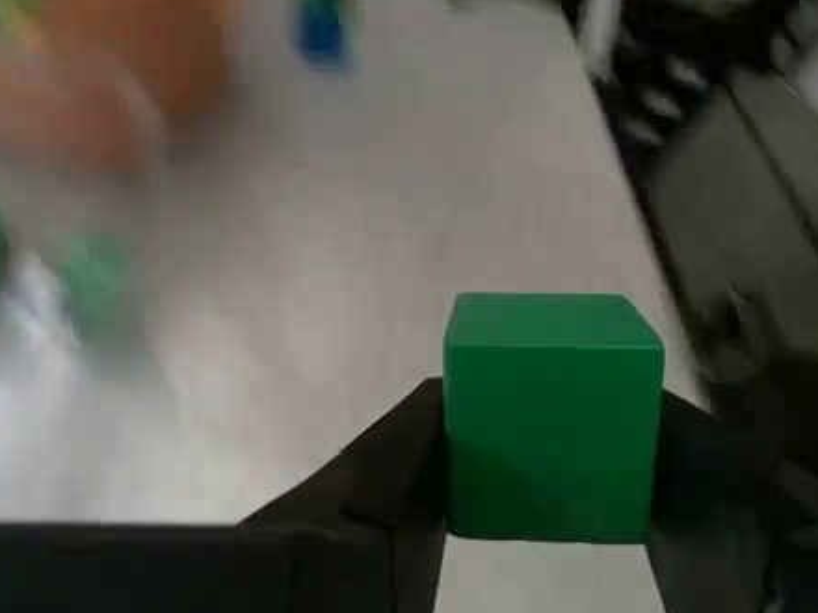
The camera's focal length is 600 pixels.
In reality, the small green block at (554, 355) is 2.9 centimetres wide.
